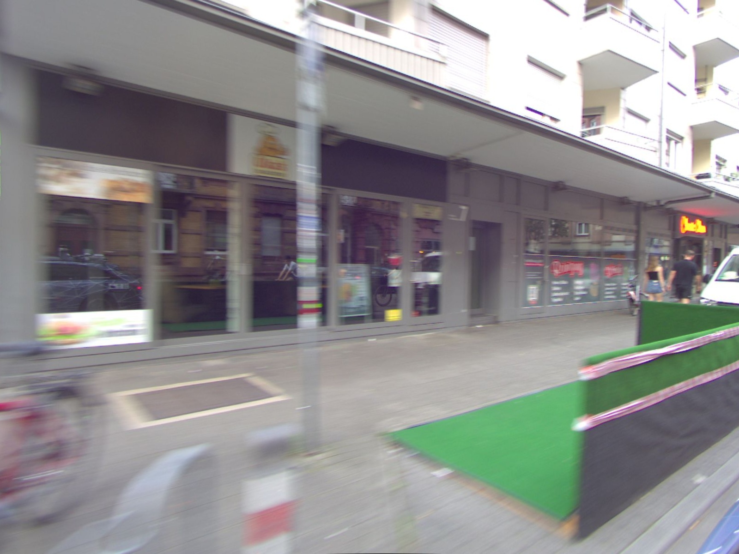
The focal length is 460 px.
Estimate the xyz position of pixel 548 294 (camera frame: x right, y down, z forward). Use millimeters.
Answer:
(4515, 433, 11396)

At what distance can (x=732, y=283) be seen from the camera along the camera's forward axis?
8.02 m

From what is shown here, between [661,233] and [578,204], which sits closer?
[578,204]

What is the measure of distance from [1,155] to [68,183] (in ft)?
2.07

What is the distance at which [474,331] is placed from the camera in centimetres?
910

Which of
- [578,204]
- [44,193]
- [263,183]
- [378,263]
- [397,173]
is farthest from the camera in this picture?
[578,204]

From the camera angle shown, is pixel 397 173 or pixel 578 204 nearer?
pixel 397 173

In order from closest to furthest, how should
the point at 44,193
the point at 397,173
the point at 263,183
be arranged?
the point at 44,193
the point at 263,183
the point at 397,173

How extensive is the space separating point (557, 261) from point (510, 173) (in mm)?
2836

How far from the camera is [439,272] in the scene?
910 cm

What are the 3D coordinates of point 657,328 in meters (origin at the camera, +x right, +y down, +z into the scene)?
(4.33, 0.74, 6.73)

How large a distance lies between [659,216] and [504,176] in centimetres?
861

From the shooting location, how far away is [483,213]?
977 centimetres

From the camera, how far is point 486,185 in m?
9.84

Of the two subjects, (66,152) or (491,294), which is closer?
(66,152)

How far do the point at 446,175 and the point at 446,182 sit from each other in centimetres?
13

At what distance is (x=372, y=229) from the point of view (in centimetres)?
1151

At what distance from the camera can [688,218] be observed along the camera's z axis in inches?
652

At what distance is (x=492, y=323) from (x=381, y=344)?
3548mm

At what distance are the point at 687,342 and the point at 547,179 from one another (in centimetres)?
578

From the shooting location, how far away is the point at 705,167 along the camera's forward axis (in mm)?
17496

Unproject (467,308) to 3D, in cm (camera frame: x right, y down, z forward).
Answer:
(243, 74, 1127)

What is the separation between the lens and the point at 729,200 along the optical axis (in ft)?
49.4
